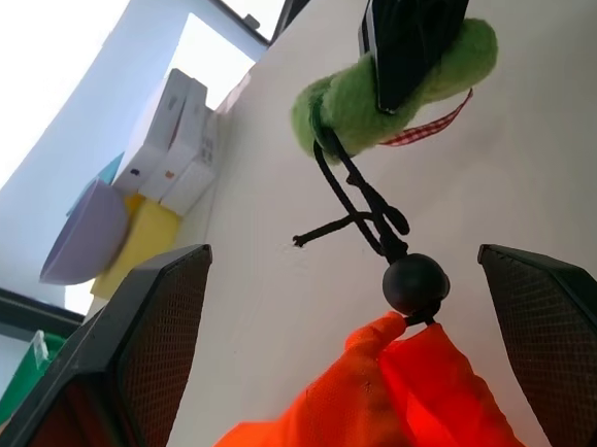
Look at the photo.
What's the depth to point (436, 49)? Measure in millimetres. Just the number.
124

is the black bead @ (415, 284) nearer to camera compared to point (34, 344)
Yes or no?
Yes.

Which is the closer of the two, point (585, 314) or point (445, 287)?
point (585, 314)

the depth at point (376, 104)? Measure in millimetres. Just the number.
131

